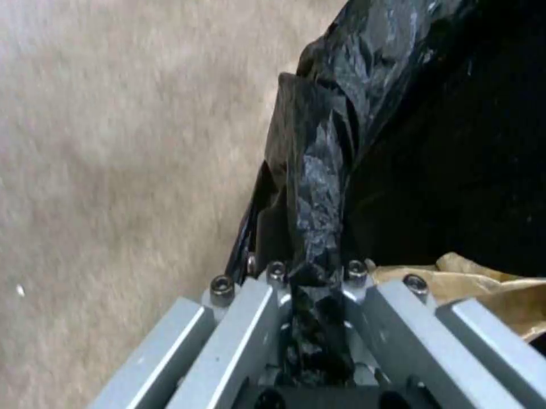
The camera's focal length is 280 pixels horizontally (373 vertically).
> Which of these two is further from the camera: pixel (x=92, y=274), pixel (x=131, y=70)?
pixel (x=131, y=70)
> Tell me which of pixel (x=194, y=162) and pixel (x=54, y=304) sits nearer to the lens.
pixel (x=54, y=304)
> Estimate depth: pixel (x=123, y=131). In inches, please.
12.8
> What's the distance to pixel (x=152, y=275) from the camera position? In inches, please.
12.1
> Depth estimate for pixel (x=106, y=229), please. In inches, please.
11.7
